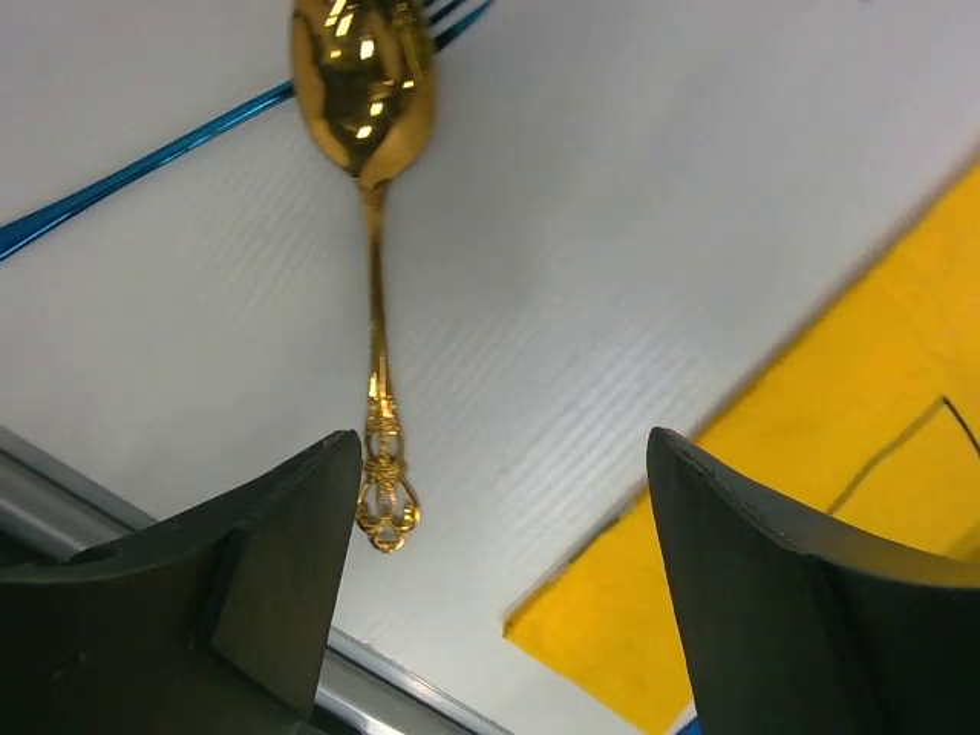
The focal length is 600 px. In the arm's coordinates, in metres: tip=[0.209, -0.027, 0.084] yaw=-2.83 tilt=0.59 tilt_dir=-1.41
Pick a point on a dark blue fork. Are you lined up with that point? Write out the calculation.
Dark blue fork: pixel (42, 221)
Going straight down, the gripper lands at: (484, 365)
Error right in the image ~ -0.146 m
Error up in the image ~ 0.054 m
Image right, in the arm's axes = (cos(yaw), sin(yaw)) = (cos(-2.83), sin(-2.83)) = (-0.952, -0.307)
Image up, in the arm's axes = (-sin(yaw), cos(yaw)) = (0.307, -0.952)
Move = error right * image right + error up * image up = -0.146 * (-0.952, -0.307) + 0.054 * (0.307, -0.952) = (0.156, -0.007) m
Target = tip + move = (0.209, -0.027) + (0.156, -0.007) = (0.365, -0.034) m
Distance to move = sqrt(0.156**2 + (-0.007)**2) = 0.156 m
Lined up (within 0.02 m)? 0.156 >= 0.02, so no
